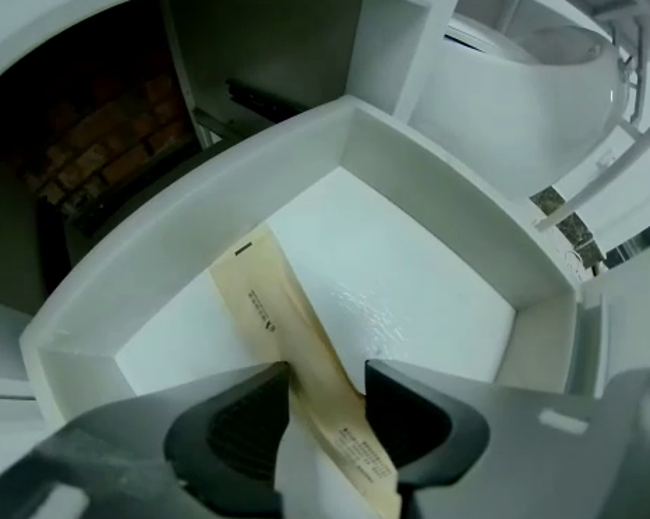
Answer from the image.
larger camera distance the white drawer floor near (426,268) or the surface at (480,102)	The surface at (480,102).
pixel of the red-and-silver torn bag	Not in view.
